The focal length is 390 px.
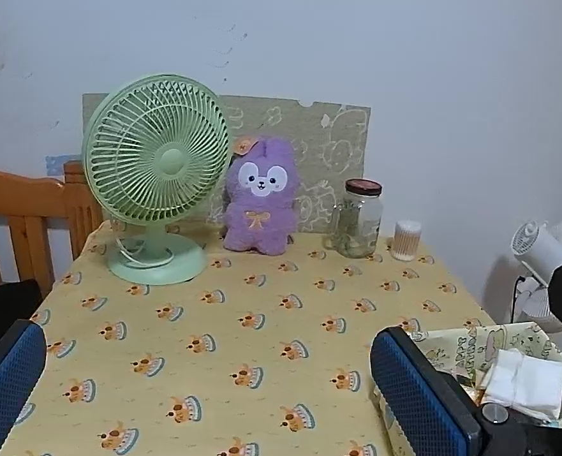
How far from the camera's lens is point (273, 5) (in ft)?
2.216

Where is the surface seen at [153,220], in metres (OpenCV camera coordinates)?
(-0.180, -0.009, 0.538)

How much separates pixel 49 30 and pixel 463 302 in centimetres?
94.5

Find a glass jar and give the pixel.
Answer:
(358,219)

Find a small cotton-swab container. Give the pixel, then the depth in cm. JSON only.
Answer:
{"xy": [407, 241], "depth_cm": 75.6}

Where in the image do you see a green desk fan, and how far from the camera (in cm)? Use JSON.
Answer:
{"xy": [157, 174], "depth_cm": 48.7}

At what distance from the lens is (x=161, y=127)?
478 mm

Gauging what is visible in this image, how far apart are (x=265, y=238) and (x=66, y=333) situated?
0.392m

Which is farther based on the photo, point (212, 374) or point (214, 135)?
point (214, 135)

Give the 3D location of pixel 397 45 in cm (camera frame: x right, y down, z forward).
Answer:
(25.5, -36.9, 73.1)

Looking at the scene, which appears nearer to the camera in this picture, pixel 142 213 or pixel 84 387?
pixel 84 387

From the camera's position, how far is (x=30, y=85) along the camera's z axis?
2.163ft

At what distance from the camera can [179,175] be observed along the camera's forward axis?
50.9cm

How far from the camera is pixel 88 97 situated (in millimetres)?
691

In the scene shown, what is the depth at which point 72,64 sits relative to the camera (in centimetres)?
66.0

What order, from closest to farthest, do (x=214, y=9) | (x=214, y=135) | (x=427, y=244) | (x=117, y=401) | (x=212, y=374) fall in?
(x=117, y=401)
(x=212, y=374)
(x=214, y=135)
(x=214, y=9)
(x=427, y=244)

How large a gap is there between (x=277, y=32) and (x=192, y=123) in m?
0.330

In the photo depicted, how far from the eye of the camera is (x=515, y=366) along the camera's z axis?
331 millimetres

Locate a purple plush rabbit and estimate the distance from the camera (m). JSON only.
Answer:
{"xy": [259, 196], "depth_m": 0.710}

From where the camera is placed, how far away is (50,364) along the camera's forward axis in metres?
0.383

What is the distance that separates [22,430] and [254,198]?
1.752 ft
